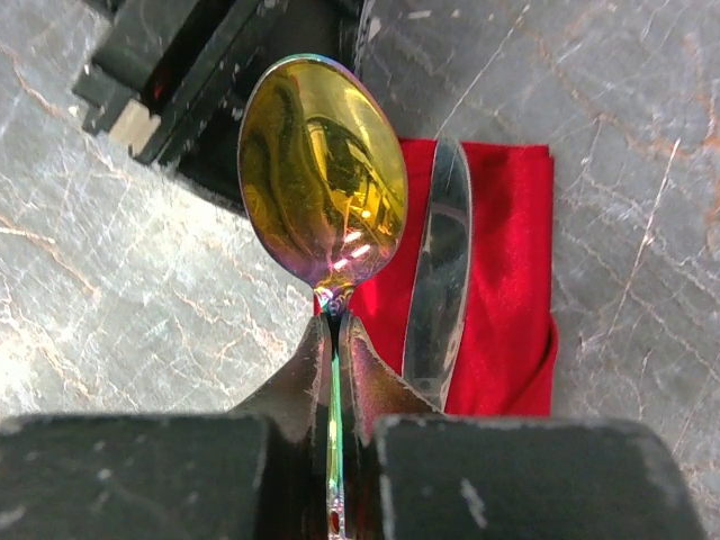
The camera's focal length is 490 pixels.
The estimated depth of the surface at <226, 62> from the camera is 0.11m.
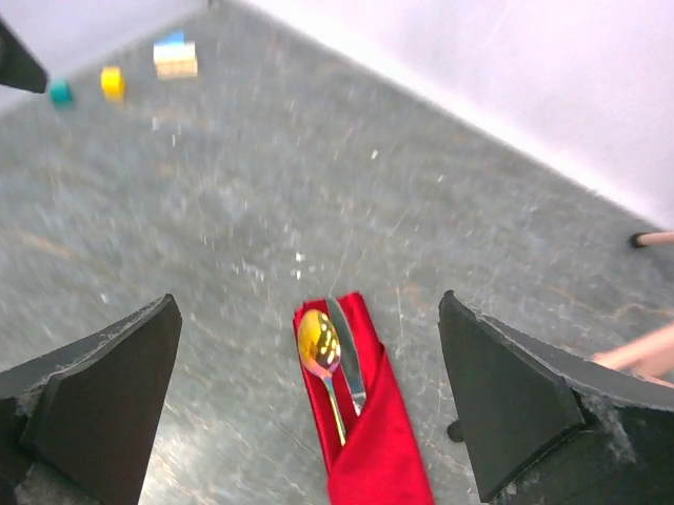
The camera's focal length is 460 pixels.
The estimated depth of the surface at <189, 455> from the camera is 0.42m.
